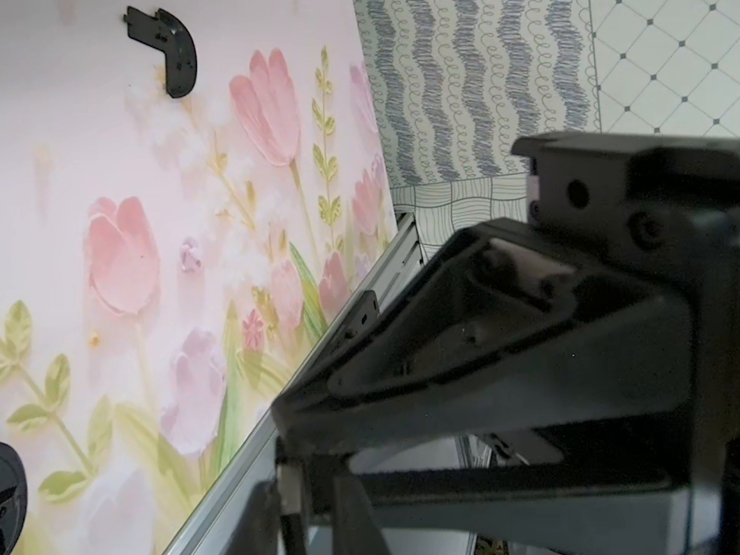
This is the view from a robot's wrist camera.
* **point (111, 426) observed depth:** 285 millimeters
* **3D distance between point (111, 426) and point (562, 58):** 631 millimeters
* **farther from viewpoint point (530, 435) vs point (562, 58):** point (562, 58)
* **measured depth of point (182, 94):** 333 millimeters
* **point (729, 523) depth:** 134 millimeters
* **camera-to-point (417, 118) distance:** 743 millimeters
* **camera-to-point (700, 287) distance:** 106 millimeters
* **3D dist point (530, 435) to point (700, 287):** 50 millimeters
